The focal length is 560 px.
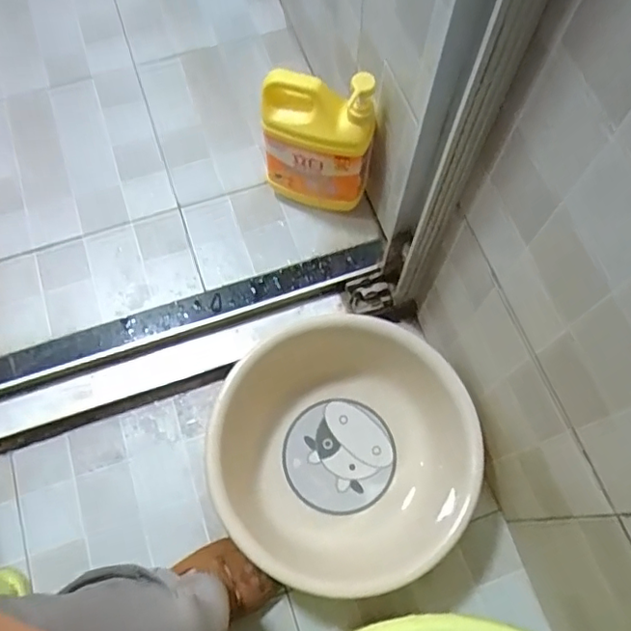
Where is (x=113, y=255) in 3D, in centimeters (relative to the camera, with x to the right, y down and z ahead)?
(-30.8, -9.2, 86.0)

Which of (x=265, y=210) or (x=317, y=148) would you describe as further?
(x=265, y=210)

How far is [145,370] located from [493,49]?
1.927 feet

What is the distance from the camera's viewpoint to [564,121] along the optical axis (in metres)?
0.39

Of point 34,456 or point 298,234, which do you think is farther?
point 298,234

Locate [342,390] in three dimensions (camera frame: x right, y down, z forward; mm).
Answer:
(37, 103, 780)

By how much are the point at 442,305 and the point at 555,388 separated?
0.24 m

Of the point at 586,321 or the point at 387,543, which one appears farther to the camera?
the point at 387,543

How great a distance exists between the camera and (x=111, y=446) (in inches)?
30.48

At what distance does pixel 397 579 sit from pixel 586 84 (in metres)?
0.51

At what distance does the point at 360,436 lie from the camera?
2.532ft

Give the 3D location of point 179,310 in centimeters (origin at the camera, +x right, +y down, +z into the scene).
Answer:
(-19.6, -0.8, 81.7)

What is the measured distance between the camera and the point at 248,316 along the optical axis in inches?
31.26

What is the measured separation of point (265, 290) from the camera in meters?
0.81

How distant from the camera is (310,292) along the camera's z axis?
803mm

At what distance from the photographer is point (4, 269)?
0.85m

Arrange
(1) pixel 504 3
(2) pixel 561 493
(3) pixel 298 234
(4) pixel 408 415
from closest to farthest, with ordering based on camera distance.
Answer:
(1) pixel 504 3 → (2) pixel 561 493 → (4) pixel 408 415 → (3) pixel 298 234

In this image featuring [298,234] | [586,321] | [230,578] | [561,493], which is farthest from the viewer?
[298,234]

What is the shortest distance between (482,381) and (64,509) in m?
0.56

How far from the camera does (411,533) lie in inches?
26.46

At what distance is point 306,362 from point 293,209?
0.28m

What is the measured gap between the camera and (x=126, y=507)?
73.6cm

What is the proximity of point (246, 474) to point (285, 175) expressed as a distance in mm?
416
